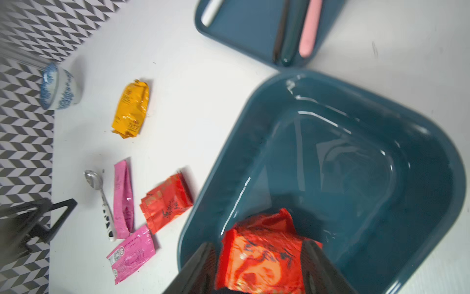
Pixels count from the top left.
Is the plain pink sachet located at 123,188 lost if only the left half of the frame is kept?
no
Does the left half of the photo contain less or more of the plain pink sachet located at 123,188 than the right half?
more
